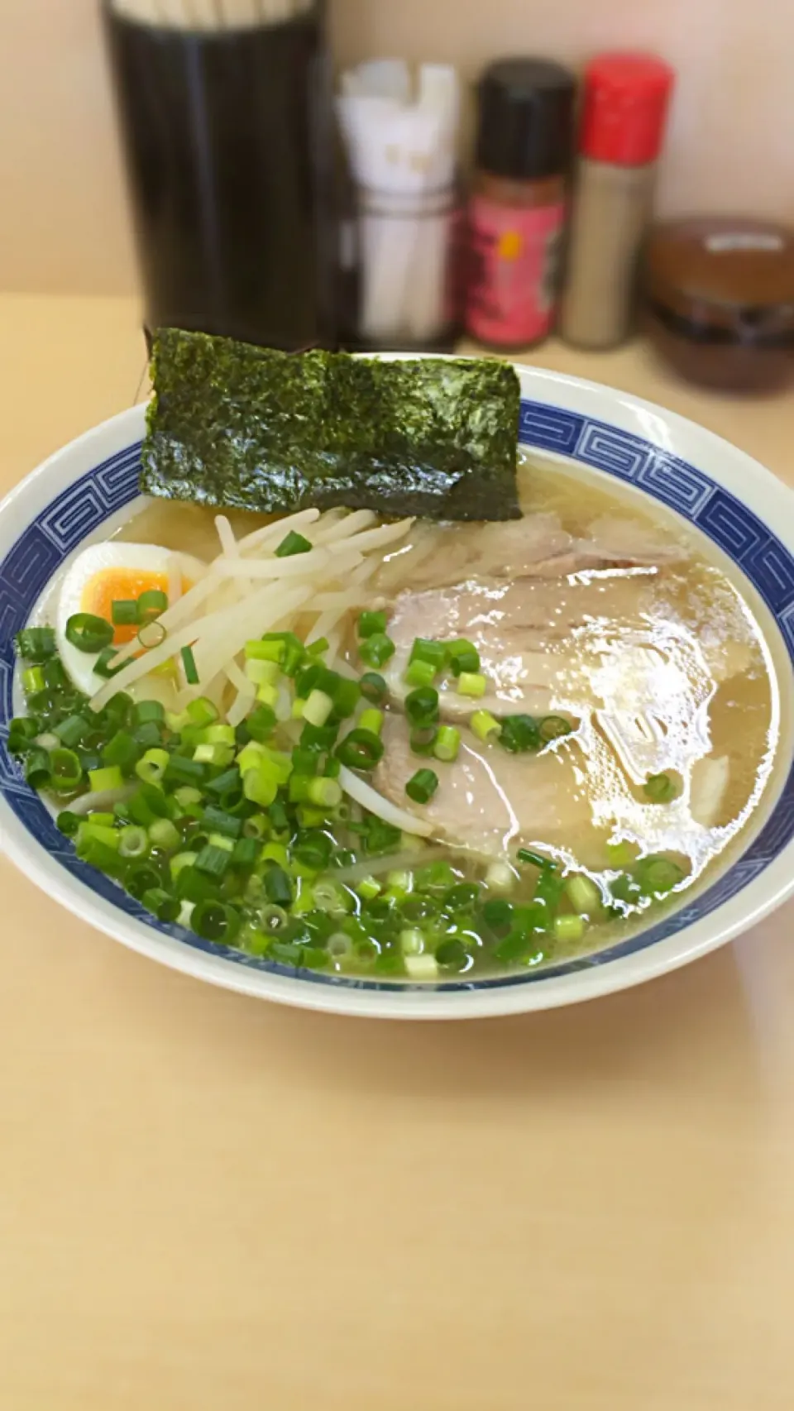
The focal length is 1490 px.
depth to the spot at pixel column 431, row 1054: 357 millimetres.
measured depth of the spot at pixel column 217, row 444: 456 millimetres.
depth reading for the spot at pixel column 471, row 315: 570 millimetres.
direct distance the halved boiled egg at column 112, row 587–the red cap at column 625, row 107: 244 millimetres.
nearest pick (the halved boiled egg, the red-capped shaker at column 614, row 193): The halved boiled egg.
